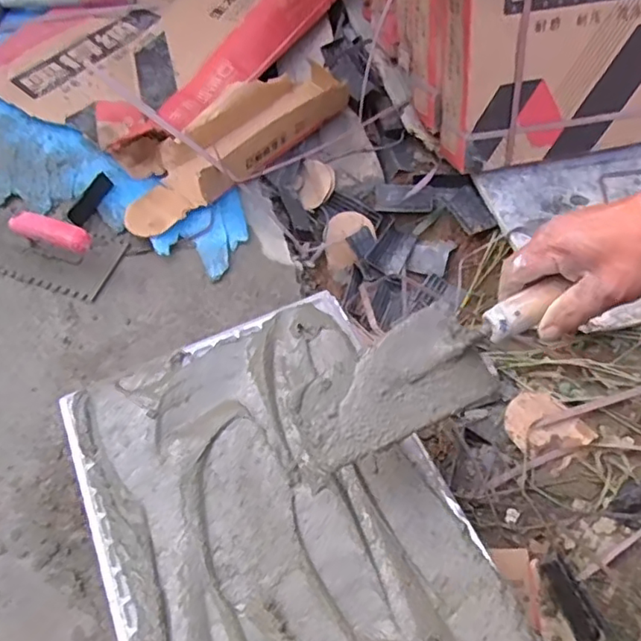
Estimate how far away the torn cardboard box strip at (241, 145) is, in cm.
89.8
